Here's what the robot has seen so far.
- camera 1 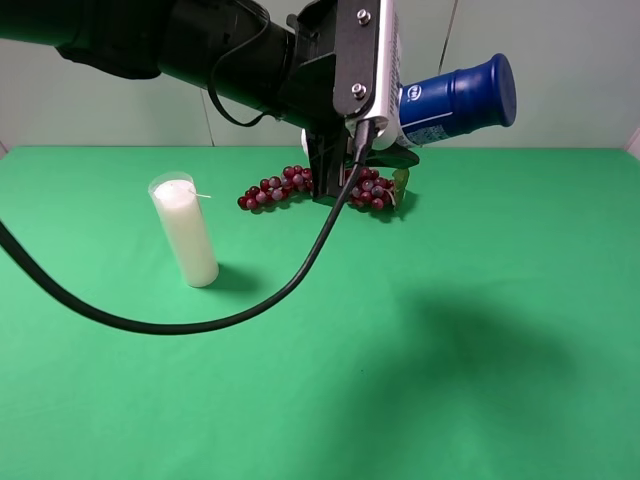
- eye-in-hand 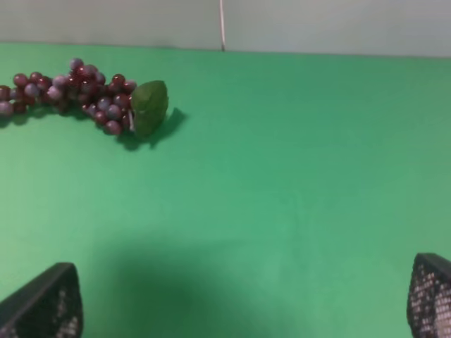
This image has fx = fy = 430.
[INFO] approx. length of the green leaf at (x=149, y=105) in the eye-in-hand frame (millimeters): 72
